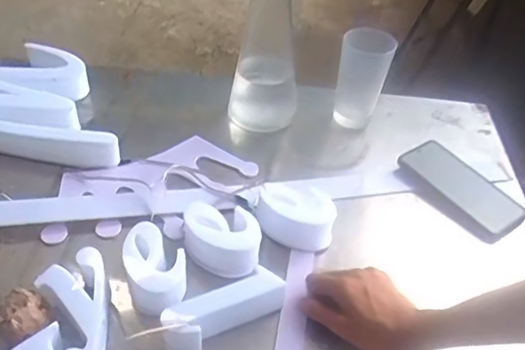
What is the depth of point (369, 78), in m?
0.750
